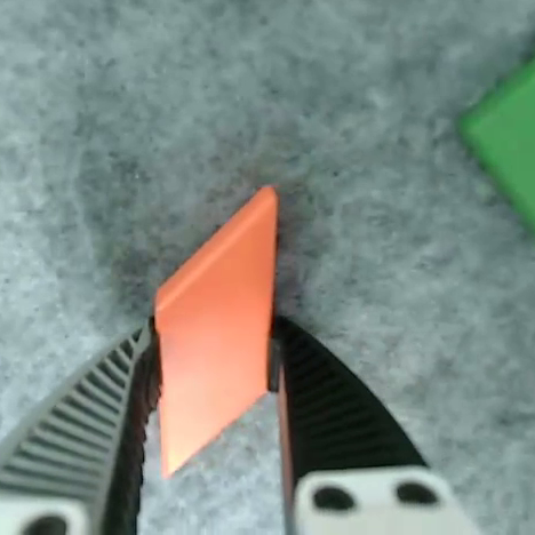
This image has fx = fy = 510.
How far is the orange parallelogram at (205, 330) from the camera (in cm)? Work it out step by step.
True size ≈ 2.5 cm
Opposite edges: (156, 327), (270, 335)
Apparent size = √((270 - 156)² + (335 - 327)²) = 114 px
Distance from the camera = focal length × true size / apparent size = 510 × 2.5 / 114 = 11.2 cm
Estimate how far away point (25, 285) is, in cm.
11.5
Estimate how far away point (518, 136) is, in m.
0.100
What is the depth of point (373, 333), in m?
0.120
